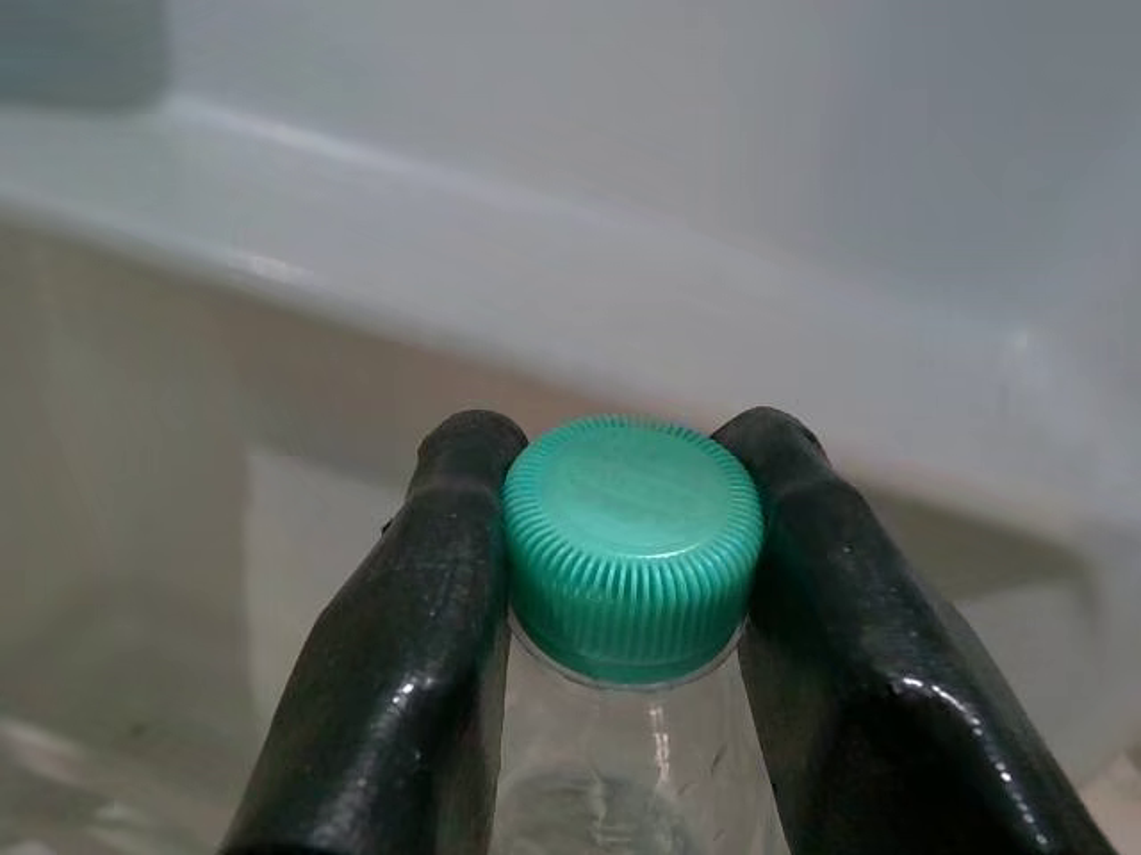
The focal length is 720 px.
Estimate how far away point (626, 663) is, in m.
0.076
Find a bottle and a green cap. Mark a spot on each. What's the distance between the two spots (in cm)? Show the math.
Bottle: pixel (632, 677), depth ≈ 7.7 cm
Green cap: pixel (632, 512), depth ≈ 7.7 cm
Difference across the image ≈ 1.8 cm
Depth difference = 7.7 - 7.7 = 0.0 cm
Distance = √(difference across the image² + depth difference²) = √(1.8² + 0.0²) = 1.8 cm
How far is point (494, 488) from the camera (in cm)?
8.1
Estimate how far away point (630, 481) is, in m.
0.081
